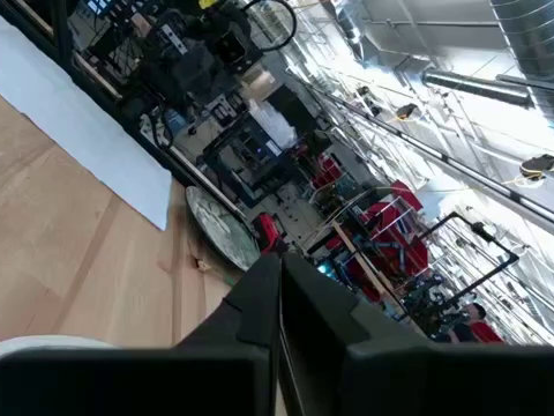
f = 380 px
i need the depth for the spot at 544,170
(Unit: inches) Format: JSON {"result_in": 152.3}
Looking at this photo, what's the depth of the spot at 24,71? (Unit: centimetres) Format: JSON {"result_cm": 50.5}
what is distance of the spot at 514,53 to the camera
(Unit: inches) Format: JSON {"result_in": 125.6}
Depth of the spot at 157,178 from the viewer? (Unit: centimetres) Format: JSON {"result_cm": 66.4}
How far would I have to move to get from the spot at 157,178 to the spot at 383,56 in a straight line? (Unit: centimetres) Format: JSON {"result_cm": 537.1}
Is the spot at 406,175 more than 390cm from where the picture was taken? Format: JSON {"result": true}
